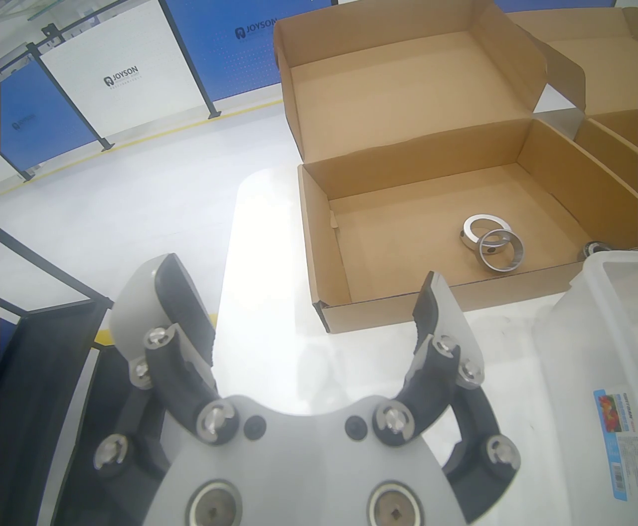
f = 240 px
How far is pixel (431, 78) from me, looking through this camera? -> The range from the camera to pixel (431, 78) is 32.9 cm.
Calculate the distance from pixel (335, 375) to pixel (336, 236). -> Pixel (336, 236) lies at a distance from pixel (335, 375) of about 17.1 cm.
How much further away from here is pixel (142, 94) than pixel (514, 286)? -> Measured from the camera, pixel (142, 94) sits behind pixel (514, 286) by 226.0 cm.
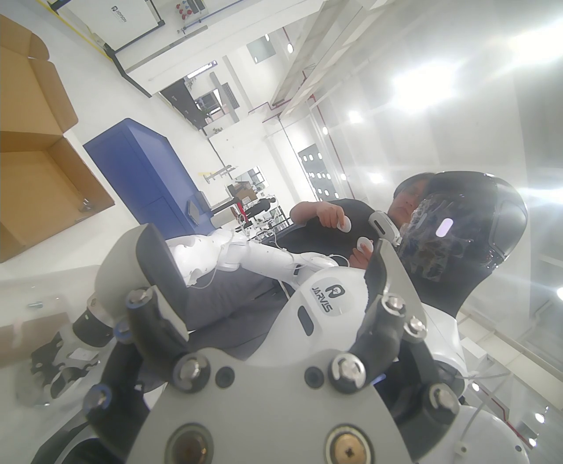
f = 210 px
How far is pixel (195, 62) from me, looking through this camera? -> The range from the camera to pixel (195, 62) is 386.0 cm.
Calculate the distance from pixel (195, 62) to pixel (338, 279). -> Pixel (338, 279) lies at a distance from pixel (195, 62) of about 506.6 cm.
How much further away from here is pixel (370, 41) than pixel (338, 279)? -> Measured from the camera, pixel (370, 41) sits behind pixel (338, 279) by 358.3 cm.
